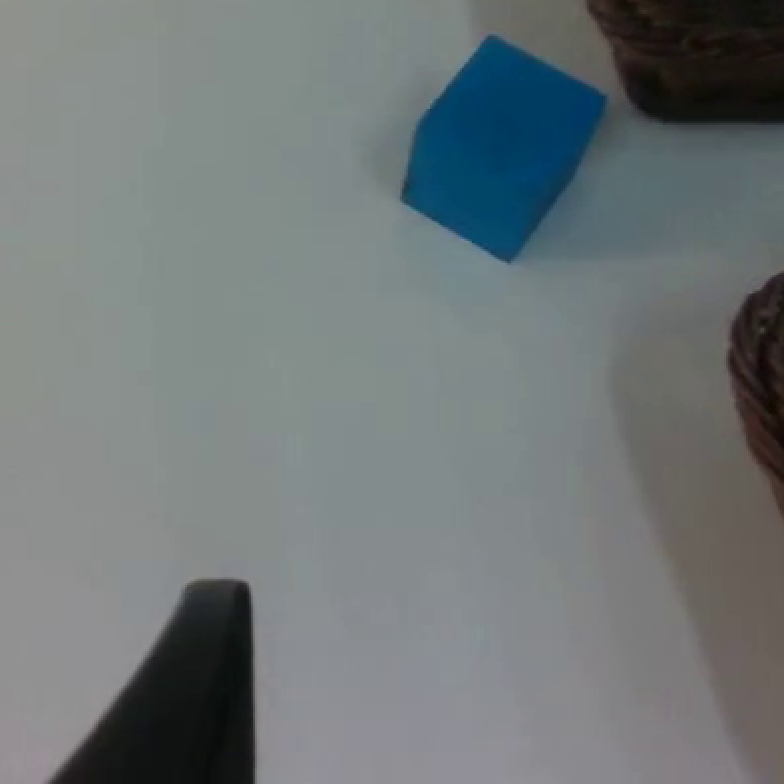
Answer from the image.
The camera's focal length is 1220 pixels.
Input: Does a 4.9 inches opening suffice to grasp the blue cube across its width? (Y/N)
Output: Y.
